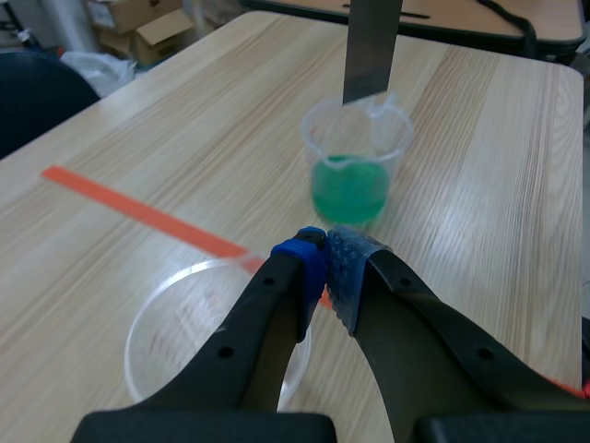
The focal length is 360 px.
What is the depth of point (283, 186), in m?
0.381
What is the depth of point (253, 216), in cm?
35.4
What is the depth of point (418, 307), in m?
0.081
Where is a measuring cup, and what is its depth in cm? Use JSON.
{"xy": [357, 142], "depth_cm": 35.9}
